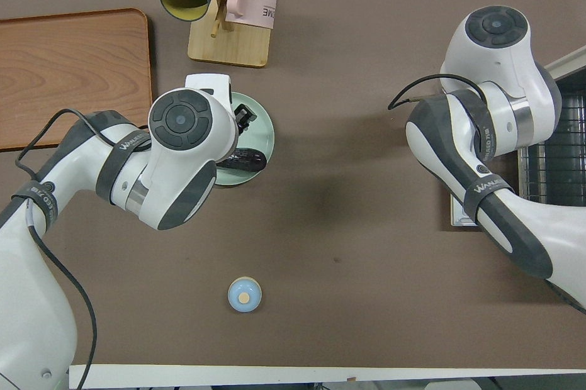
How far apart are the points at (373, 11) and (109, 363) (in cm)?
86.9
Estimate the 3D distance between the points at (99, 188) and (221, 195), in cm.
34.8
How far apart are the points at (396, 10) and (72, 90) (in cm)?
67.5
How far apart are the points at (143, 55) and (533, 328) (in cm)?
93.2
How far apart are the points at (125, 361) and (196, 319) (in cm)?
15.4
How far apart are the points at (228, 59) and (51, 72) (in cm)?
35.6
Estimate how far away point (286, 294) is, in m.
0.834
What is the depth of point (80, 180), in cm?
49.9
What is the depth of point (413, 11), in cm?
88.2
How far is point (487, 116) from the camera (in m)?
0.512
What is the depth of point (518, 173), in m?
0.828
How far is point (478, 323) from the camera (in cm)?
82.4
